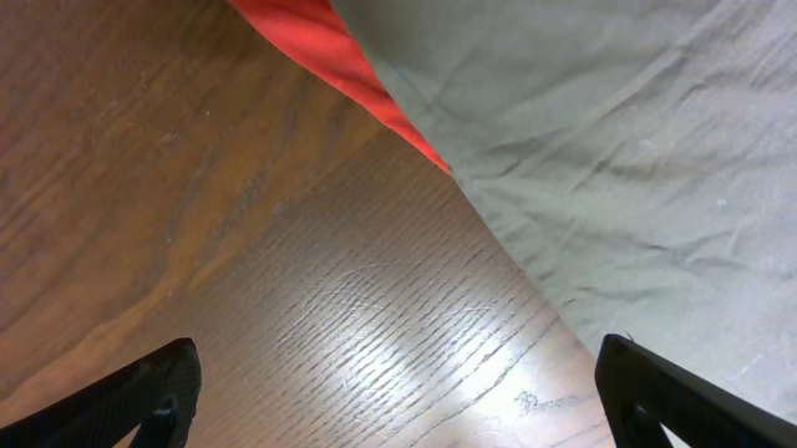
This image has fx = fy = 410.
Along the approach direction, how far must the gripper still advance to reach the pale sheen near [411, 310]? 117mm
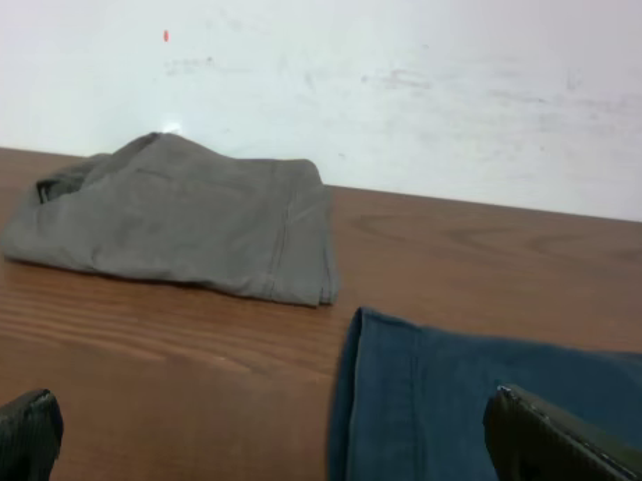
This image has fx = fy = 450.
Along the approach direction, how far must the gripper still advance to reach the grey-olive shorts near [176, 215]? 336mm
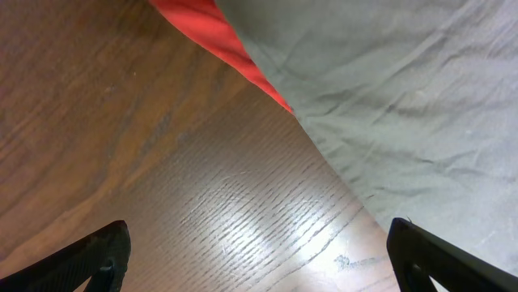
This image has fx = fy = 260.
Along the approach direction, how far must the gripper still advance to reach the khaki-grey garment near [405, 105]? 125mm
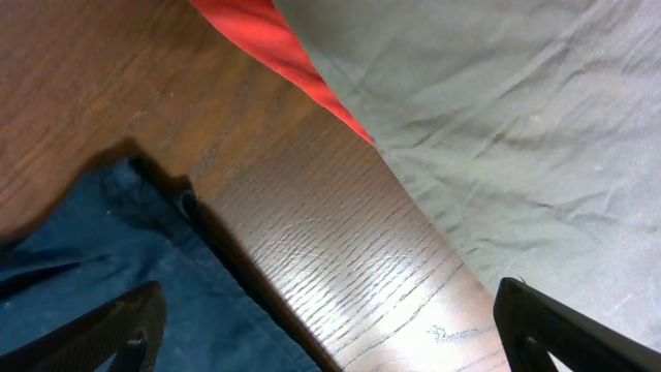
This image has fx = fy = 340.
Along the approach direction, how far must the gripper still advance to reach the pale garment near [517, 134]? 125mm
